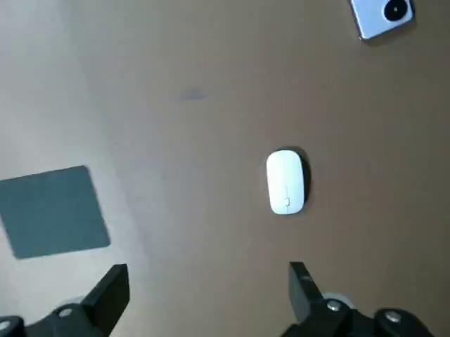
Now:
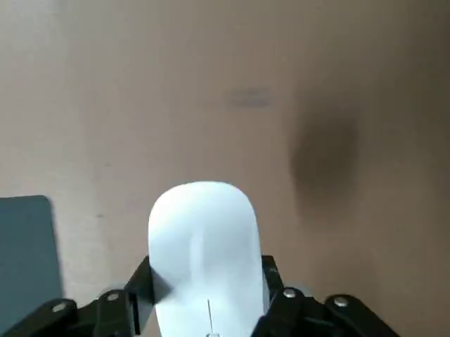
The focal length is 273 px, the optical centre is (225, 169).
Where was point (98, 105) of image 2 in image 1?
[111, 106]
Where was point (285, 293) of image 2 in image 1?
on the gripper
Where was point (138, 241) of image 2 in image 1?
[145, 184]
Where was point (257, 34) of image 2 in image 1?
[197, 52]
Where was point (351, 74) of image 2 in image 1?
[256, 69]
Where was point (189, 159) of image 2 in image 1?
[168, 132]
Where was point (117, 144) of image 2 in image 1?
[125, 128]
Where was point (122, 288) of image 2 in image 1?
on the gripper
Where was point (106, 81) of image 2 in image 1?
[113, 91]
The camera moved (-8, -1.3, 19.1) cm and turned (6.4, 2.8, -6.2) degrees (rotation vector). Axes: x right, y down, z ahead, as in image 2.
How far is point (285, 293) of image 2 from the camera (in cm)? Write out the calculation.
Same point in image 1: it moves with the camera, so can't triangulate
Depth by eye ≈ 10.7 cm
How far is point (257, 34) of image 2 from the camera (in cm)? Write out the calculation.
Same point in image 1: (197, 52)
Lens distortion: small
Without the rotation = (197, 52) rotated by (-6.4, -2.8, 6.2) degrees = (196, 83)
Parallax in x = 196 - 257 = -61 px
Pixels from centre = 196 - 225 = -29 px
Depth = (focal length * move right - pixels from centre * move ahead) / parallax = (273 * (-8) - (-29) * 19.1) / (-61) = (-2184 - (-553.9)) / (-61) = -1630.1 / (-61) = 26.7 cm
